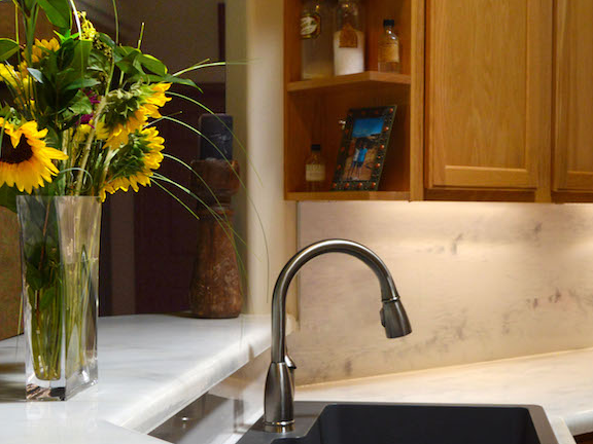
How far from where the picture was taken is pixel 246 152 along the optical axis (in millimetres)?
2044

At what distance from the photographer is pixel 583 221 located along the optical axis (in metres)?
2.74

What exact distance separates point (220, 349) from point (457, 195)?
30.2 inches

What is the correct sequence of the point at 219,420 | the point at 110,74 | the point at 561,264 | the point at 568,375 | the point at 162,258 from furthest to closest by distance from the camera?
the point at 561,264, the point at 568,375, the point at 162,258, the point at 219,420, the point at 110,74

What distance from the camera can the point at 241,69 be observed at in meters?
2.06

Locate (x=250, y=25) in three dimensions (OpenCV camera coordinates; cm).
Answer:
(-10, -46, 206)

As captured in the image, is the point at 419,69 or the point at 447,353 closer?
the point at 419,69

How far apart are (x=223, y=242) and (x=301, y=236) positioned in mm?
280

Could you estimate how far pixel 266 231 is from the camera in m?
2.10

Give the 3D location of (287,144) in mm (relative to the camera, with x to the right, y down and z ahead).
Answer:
(-19, -188, 2125)

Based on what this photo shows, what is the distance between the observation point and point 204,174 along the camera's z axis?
1.96 meters

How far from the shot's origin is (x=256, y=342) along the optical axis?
175 cm

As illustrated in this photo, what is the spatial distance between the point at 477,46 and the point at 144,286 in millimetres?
957

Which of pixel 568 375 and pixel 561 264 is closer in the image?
pixel 568 375

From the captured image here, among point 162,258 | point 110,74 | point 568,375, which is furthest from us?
point 568,375

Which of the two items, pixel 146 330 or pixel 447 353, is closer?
pixel 146 330

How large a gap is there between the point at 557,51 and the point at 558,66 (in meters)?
0.04

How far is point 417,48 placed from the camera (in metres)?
1.96

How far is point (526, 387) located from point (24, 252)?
141 centimetres

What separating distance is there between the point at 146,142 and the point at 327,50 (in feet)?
3.04

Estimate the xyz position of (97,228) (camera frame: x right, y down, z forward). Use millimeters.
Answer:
(-270, 10, 1215)

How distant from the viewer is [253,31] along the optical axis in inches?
81.1

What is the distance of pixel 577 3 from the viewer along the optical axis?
2.27 meters
